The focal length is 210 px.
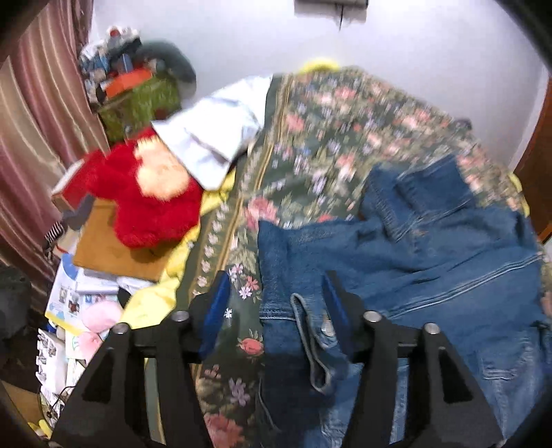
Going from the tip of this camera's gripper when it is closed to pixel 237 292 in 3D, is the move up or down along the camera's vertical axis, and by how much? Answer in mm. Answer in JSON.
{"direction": "down", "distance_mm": 37}

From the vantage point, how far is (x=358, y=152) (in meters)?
0.396

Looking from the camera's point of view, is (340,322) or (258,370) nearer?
(340,322)

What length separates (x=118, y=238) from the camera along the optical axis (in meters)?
0.276

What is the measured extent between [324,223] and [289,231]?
0.050 m

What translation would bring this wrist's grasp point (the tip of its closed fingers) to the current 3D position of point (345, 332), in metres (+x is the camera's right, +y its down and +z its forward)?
(0.027, 0.009, -0.058)

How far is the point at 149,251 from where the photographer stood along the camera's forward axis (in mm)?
347

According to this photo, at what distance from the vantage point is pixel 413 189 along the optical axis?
10.57 inches

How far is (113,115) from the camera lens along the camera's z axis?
90.8cm

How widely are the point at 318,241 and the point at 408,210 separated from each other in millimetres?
152

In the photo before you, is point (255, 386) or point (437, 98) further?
point (437, 98)

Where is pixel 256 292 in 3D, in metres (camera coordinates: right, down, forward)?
(-0.021, 0.072, 0.210)

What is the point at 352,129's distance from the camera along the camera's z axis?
42.9cm

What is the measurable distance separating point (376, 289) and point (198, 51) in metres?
1.564

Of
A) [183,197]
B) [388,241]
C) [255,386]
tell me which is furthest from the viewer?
[183,197]

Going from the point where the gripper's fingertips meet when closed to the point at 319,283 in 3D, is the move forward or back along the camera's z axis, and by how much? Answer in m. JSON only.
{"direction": "forward", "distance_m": 0.073}

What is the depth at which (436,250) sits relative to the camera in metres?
0.236

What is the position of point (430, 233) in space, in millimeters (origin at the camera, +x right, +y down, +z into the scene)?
(219, 17, 243)

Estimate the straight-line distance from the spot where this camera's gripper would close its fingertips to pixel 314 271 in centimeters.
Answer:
9.3

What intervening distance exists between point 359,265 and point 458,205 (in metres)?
0.199

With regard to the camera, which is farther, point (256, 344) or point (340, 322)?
point (256, 344)

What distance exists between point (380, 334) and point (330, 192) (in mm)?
267

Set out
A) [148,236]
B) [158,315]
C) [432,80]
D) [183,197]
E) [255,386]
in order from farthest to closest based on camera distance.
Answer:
[432,80], [183,197], [148,236], [158,315], [255,386]

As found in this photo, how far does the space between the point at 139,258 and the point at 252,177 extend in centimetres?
26.2

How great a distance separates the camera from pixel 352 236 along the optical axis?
10.08 inches

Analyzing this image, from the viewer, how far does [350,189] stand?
12.43 inches

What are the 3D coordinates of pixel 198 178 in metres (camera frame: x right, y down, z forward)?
(-0.141, -0.079, 0.363)
